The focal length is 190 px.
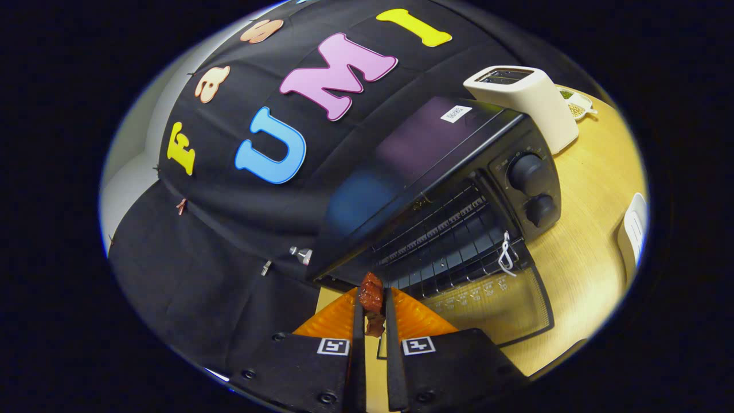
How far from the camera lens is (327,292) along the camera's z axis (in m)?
0.612

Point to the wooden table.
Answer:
(585, 229)

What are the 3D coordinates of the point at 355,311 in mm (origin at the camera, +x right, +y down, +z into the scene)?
(-11, 69, 102)

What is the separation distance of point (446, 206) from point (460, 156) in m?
0.179

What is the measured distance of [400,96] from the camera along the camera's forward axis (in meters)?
0.505

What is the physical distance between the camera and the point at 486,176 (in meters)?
0.117

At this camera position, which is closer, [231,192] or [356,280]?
[356,280]

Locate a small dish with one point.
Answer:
(576, 103)

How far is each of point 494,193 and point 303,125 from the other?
680 millimetres

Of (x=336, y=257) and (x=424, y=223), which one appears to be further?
(x=424, y=223)

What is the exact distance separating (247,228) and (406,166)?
99.9 cm

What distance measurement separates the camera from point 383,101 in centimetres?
52.5

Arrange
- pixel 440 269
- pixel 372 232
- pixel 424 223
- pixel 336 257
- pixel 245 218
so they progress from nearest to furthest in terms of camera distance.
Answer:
pixel 372 232, pixel 336 257, pixel 440 269, pixel 424 223, pixel 245 218

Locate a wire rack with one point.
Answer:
(442, 229)

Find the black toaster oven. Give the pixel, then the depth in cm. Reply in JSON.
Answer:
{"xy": [436, 172], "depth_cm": 13.3}

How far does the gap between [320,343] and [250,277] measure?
1089mm

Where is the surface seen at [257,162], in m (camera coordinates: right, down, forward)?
(-0.493, -0.257, 0.670)

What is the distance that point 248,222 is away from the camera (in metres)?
0.838

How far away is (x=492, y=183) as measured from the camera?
4.70 inches

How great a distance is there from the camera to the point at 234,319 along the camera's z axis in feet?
2.165

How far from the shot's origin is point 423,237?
31.4cm

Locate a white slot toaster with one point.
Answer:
[530,103]
